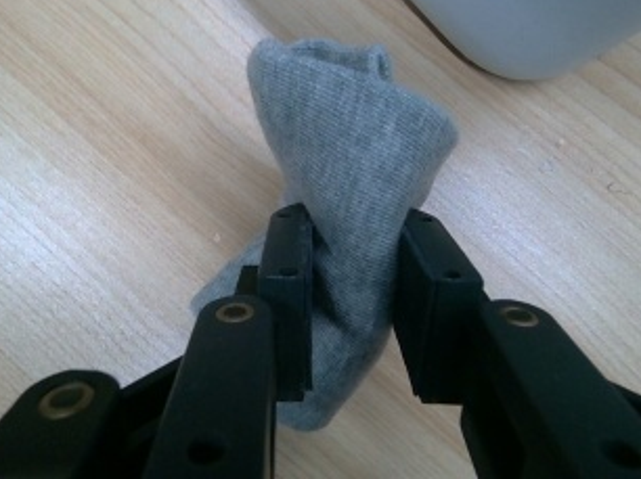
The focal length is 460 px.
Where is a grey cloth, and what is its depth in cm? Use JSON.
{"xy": [361, 139], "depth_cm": 8.1}
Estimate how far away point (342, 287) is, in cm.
9.0
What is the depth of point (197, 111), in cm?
14.0
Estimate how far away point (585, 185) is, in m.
0.148
